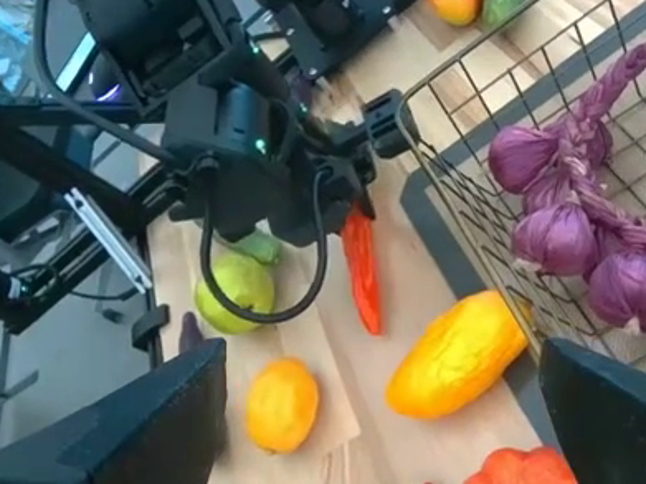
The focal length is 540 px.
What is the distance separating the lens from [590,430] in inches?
3.40

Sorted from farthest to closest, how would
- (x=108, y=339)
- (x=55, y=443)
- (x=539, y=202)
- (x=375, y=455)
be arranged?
(x=108, y=339) → (x=375, y=455) → (x=539, y=202) → (x=55, y=443)

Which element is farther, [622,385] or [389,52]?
[389,52]

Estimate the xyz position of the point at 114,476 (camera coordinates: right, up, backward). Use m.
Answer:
(-0.024, -0.027, -0.061)

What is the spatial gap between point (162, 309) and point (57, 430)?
0.585 m

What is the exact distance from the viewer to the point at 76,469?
0.057 meters

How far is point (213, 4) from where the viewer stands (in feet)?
0.998

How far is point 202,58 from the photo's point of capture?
31.2 centimetres

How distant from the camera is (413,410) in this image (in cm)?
35.8

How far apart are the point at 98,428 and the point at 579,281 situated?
370 millimetres

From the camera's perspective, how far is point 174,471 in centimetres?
7.7

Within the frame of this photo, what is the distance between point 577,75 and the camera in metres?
0.456

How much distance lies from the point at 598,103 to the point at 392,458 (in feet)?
0.964

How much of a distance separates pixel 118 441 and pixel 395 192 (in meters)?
0.464

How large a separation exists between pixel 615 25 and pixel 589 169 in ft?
0.622

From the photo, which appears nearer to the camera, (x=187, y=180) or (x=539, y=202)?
(x=187, y=180)

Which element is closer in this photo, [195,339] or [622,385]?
[622,385]

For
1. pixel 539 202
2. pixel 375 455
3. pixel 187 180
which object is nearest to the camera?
pixel 187 180

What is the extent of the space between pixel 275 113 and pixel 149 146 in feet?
0.291

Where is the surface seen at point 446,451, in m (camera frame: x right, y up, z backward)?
(0.089, -0.150, -0.373)

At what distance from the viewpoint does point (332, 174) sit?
37.3 centimetres

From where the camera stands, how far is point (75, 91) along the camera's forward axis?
3.062 feet

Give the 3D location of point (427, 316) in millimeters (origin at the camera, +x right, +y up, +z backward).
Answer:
(85, -61, -432)
